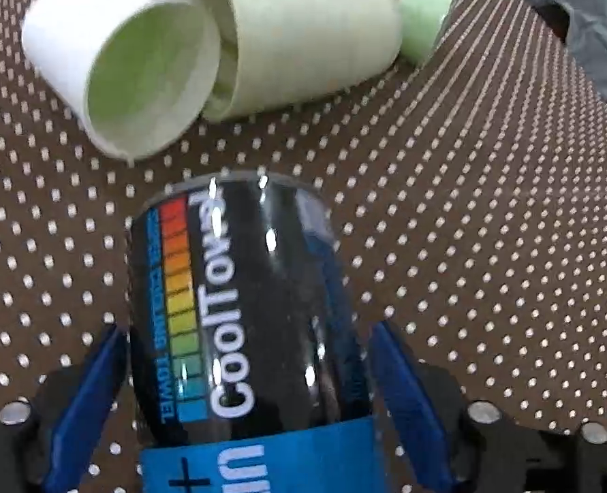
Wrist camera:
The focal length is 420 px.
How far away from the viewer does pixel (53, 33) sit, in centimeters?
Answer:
Maybe 13.8 cm.
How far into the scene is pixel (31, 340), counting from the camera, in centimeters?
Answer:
About 13.1 cm.
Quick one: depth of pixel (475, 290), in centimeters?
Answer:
Close to 19.1 cm.
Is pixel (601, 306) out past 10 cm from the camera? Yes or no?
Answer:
yes
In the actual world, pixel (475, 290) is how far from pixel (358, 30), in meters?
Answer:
Approximately 0.136 m.
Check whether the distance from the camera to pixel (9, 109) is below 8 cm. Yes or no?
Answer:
no
